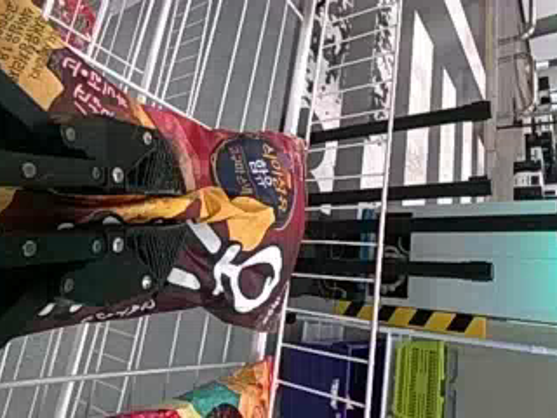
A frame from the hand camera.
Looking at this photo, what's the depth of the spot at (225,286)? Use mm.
226 mm

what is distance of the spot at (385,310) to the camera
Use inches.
76.9 in

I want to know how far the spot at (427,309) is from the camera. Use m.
1.862 m

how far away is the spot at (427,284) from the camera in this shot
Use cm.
191.4 cm

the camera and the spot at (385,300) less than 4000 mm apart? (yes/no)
yes

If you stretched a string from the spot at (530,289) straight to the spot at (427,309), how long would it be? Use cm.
47.8 cm

